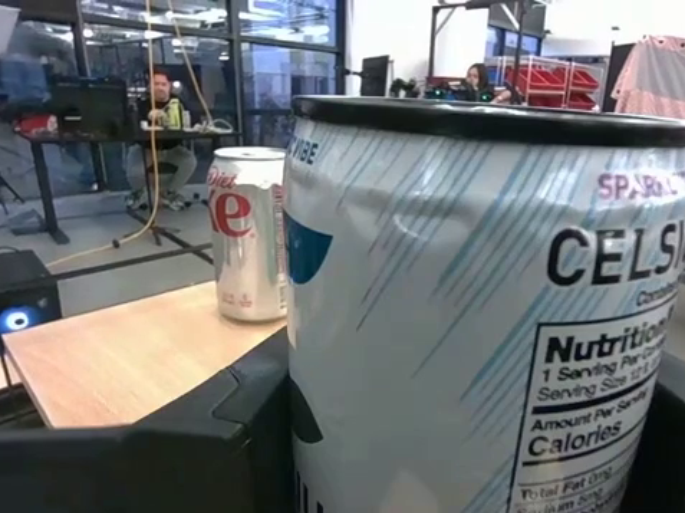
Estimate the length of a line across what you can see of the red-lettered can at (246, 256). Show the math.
True span ≈ 12.0 cm
Edges: (245, 148), (248, 319)
Apparent span = √((248 - 245)² + (319 - 148)²) = 171 px
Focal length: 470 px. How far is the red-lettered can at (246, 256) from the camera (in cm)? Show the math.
Depth = focal length × true span / apparent span = 470 × 12.0 / 171 = 33.0 cm
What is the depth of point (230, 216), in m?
0.316
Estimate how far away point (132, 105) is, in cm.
334.8
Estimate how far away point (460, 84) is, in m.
3.680
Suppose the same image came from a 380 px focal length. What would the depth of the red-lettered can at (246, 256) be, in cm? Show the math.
Depth = focal length × true span / apparent span = 380 × 12.0 / 171 = 26.7 cm
